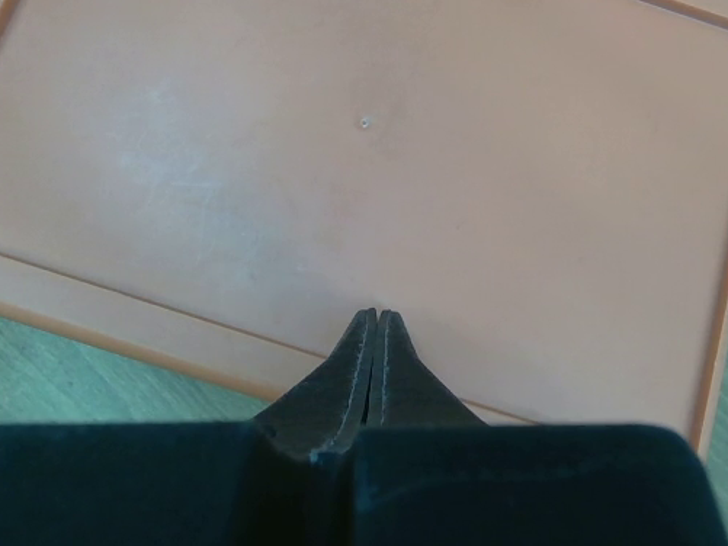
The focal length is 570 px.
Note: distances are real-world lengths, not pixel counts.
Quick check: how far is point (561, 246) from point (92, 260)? 12.5 cm
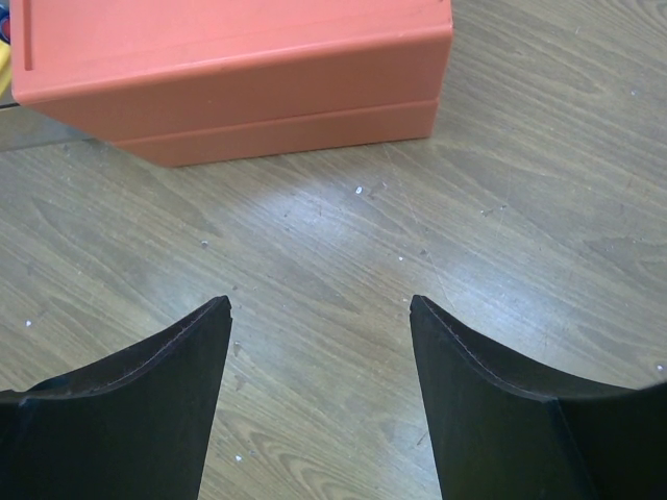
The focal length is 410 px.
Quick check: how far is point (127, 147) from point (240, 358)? 18.6 cm
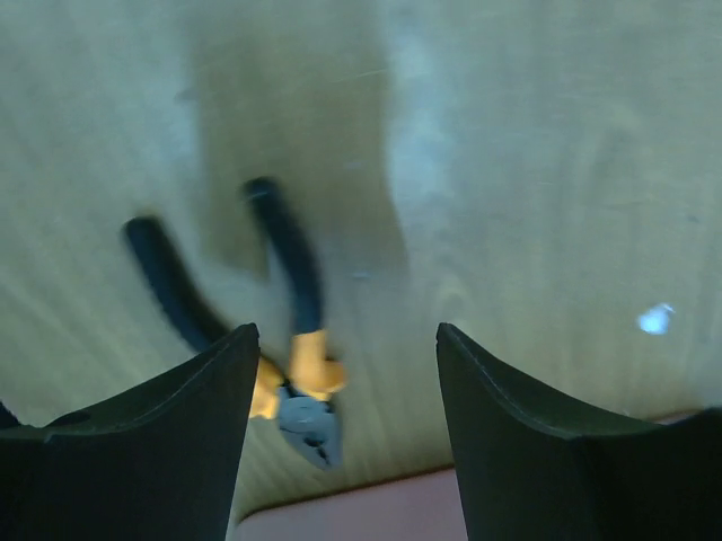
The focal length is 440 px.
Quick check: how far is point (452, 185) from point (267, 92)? 7.1 cm
